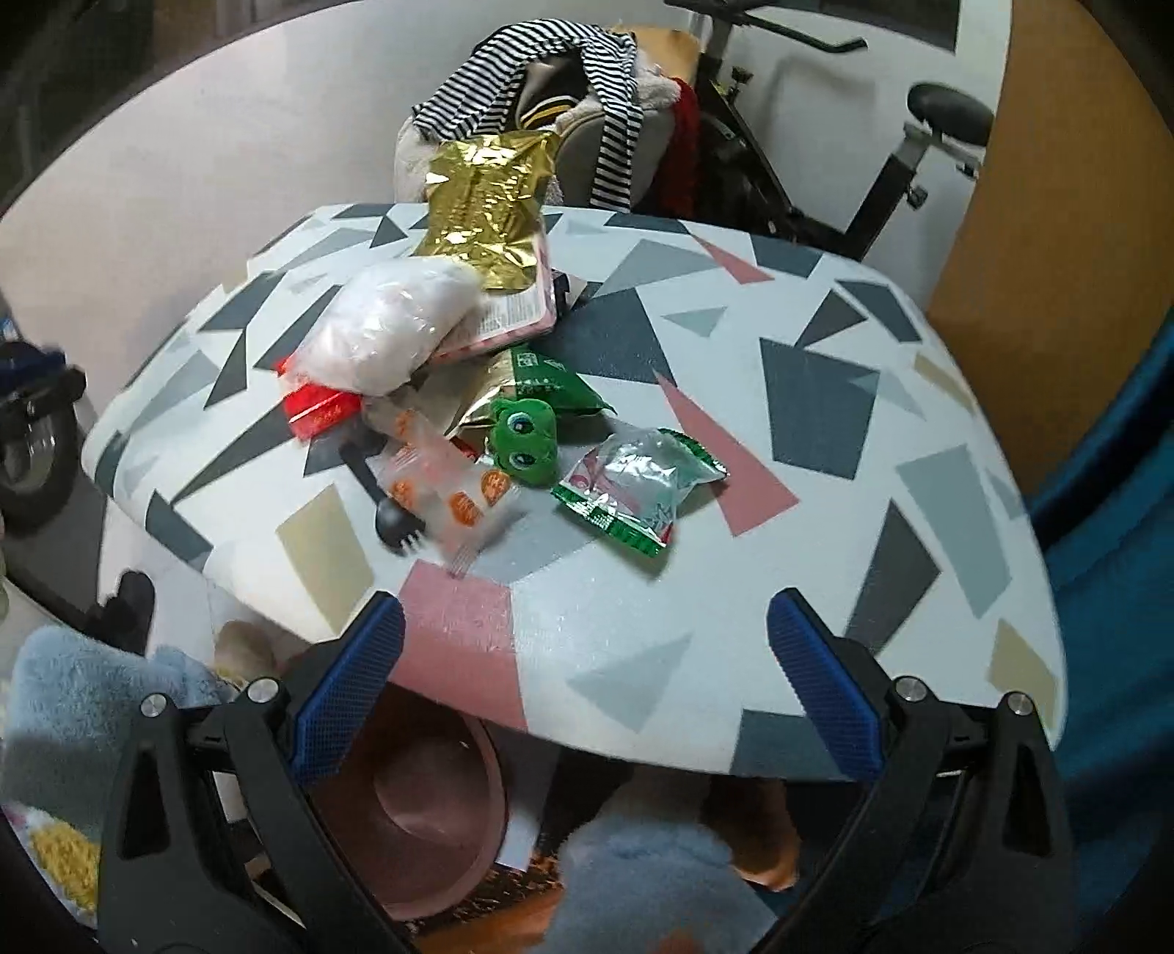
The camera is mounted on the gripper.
the green frog toy physical width ... 4cm
